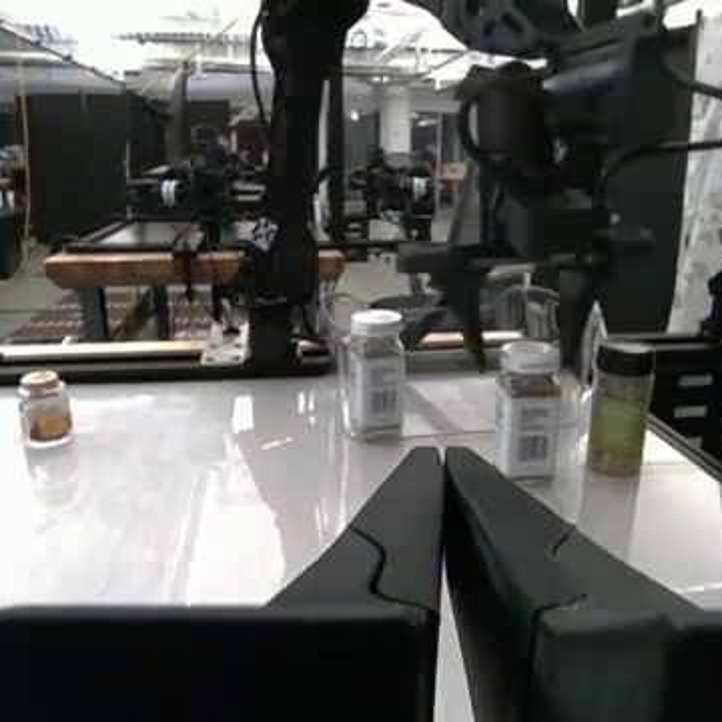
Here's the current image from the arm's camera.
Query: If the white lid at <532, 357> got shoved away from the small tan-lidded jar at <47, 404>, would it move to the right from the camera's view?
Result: yes
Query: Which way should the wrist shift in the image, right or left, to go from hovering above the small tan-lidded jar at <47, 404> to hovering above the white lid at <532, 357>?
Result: right
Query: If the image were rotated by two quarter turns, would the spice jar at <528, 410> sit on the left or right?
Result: left
